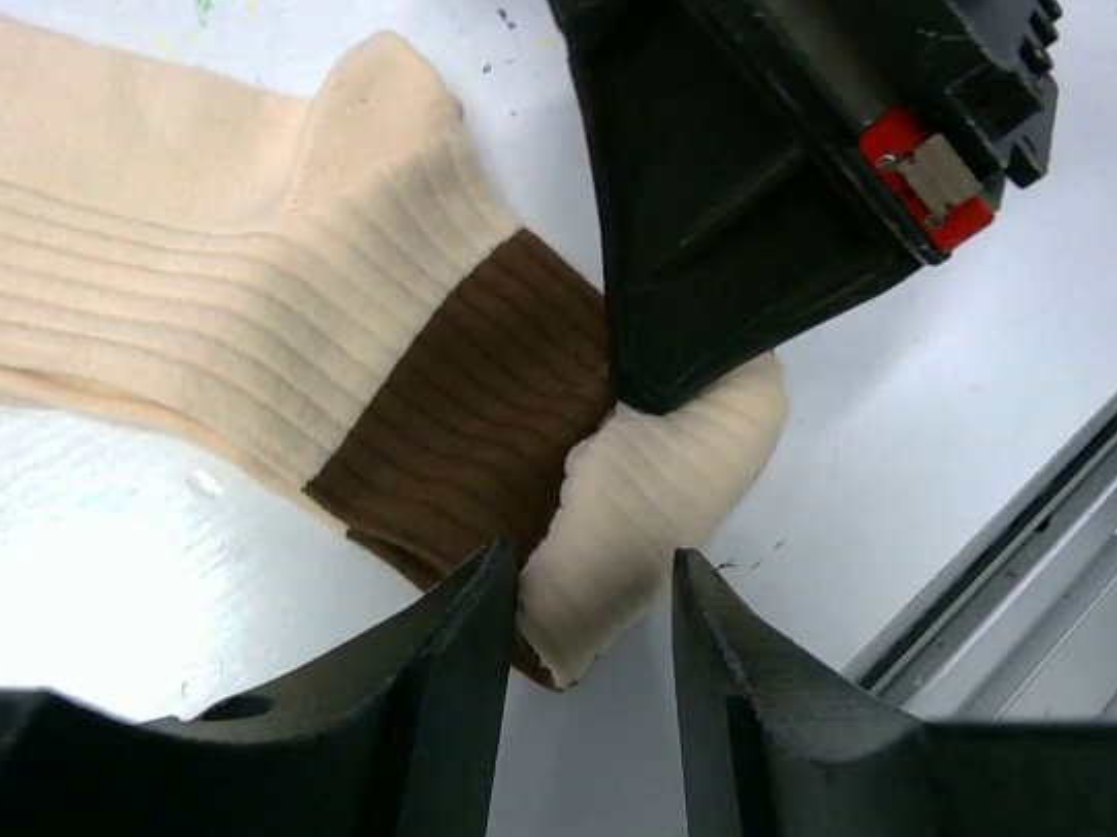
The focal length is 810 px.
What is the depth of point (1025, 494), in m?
0.222
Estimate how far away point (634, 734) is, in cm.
17.8
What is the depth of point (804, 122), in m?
0.108
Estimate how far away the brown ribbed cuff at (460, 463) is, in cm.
18.1
